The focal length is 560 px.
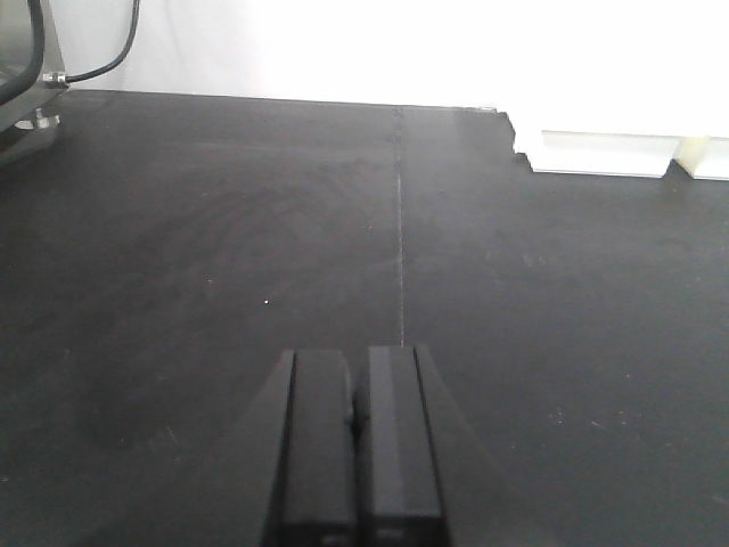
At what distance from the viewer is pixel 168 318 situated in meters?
0.367

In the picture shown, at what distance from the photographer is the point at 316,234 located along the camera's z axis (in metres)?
0.463

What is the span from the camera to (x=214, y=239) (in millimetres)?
451

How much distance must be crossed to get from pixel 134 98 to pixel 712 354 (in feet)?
2.281

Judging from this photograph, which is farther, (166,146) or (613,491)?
(166,146)

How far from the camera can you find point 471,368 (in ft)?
1.099

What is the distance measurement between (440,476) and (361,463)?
0.013 meters

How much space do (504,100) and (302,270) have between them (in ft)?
1.509

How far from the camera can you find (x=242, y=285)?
1.309ft

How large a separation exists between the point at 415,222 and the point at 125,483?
30.0 centimetres

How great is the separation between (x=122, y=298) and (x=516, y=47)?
0.567 meters

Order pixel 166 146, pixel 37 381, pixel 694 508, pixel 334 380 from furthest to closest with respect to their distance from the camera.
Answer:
pixel 166 146 → pixel 37 381 → pixel 694 508 → pixel 334 380

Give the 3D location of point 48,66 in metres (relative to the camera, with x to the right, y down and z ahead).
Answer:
(-0.335, -0.201, 0.622)

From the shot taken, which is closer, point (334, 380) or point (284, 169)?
point (334, 380)

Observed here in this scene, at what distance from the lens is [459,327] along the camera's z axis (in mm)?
367

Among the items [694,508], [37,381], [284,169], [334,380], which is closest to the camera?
[334,380]

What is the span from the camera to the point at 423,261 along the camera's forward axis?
1.414 feet

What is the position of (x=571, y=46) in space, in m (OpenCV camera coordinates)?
(0.268, -0.250, 0.695)

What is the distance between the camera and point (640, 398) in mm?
319

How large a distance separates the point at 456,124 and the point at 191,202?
0.347 m

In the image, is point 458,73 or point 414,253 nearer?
point 414,253

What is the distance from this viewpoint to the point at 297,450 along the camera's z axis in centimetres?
8.4

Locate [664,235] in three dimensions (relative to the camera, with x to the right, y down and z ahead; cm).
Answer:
(26.1, -1.2, 47.4)
